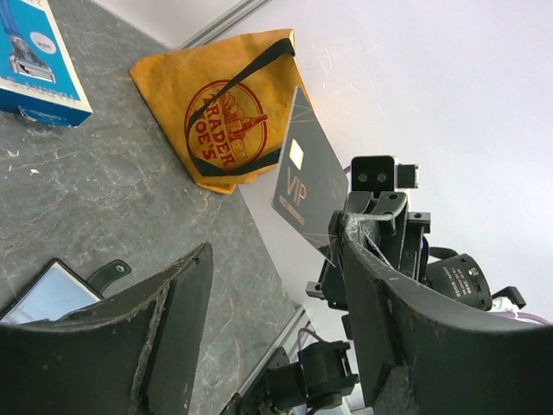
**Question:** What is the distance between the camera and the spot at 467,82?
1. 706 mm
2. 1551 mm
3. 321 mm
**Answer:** 1.

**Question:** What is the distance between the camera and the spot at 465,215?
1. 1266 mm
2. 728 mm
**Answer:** 2.

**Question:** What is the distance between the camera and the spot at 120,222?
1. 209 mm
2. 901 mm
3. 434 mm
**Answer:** 3.

